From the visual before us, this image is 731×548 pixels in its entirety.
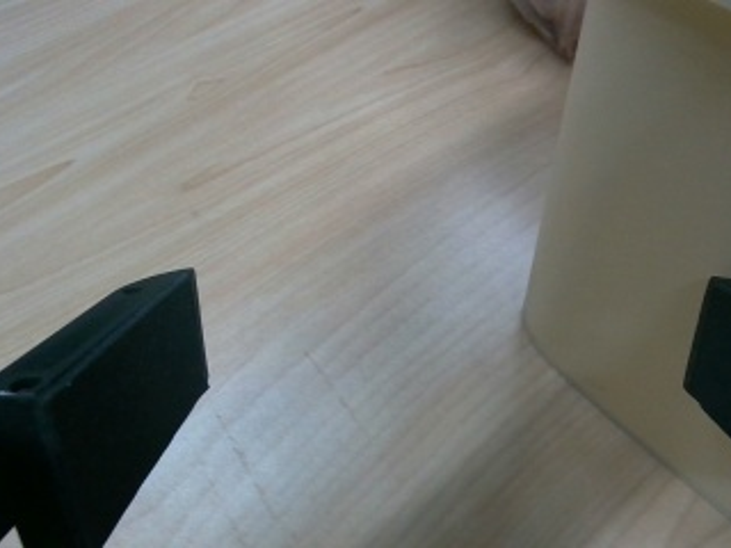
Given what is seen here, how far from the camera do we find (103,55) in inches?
11.38

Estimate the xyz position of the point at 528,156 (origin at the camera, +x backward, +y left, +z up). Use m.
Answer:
(-0.215, -0.073, 0.052)

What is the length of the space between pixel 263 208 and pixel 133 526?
4.95 inches

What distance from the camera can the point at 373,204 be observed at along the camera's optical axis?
0.696 feet

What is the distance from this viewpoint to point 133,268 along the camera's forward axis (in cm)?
21.0

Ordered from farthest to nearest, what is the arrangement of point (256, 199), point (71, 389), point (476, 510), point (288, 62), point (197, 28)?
1. point (197, 28)
2. point (288, 62)
3. point (256, 199)
4. point (476, 510)
5. point (71, 389)

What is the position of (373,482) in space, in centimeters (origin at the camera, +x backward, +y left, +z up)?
(-15.7, -0.3, -6.6)

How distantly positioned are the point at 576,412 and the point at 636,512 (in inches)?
1.29

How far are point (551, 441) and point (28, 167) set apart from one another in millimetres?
263

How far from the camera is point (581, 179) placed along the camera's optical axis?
0.108 metres

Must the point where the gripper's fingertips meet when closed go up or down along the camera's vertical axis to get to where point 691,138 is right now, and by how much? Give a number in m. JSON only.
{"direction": "up", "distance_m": 0.030}

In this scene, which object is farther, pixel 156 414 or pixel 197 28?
pixel 197 28

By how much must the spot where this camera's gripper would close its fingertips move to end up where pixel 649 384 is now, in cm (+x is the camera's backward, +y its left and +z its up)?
(-1.6, -5.8, -2.3)

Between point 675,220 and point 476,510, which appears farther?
point 476,510

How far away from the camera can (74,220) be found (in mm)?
228

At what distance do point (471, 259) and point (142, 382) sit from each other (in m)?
0.145

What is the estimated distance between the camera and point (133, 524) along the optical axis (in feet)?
0.524

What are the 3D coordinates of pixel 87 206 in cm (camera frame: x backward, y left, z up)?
(-23.1, 12.5, 3.0)

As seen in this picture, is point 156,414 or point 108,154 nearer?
point 156,414

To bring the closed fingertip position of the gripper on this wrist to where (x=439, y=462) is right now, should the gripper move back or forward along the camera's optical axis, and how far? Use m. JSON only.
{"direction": "forward", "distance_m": 0.046}

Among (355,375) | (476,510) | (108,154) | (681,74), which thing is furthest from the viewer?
(108,154)

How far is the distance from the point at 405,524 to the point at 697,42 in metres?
0.142

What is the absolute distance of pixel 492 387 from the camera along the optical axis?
0.167m

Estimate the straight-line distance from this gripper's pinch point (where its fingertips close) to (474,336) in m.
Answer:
0.071

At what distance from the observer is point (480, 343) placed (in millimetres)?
175

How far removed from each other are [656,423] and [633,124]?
9.4 centimetres

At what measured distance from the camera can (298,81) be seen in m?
0.259
